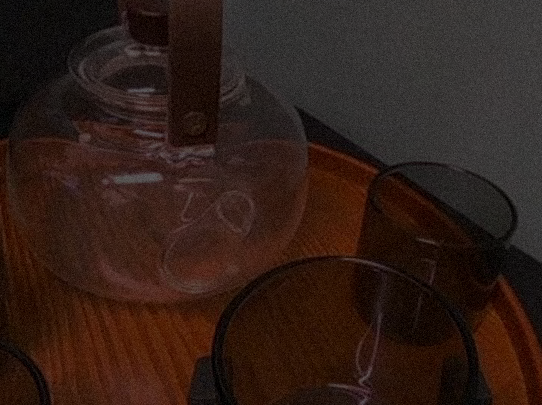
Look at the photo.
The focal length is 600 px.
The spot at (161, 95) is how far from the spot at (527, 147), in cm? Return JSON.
{"estimate_cm": 20.5}

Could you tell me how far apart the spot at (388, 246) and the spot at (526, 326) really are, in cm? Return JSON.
{"estimate_cm": 7.3}

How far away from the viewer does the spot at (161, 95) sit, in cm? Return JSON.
{"estimate_cm": 24.7}

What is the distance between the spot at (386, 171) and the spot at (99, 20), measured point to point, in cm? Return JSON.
{"estimate_cm": 43.3}

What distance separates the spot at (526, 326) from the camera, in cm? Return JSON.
{"estimate_cm": 25.6}

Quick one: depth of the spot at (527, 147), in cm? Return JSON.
{"estimate_cm": 32.5}

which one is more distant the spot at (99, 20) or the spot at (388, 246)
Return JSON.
{"estimate": "spot at (99, 20)"}

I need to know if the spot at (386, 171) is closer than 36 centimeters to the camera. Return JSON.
{"estimate": true}

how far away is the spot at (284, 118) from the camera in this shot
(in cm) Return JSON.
{"estimate_cm": 28.4}

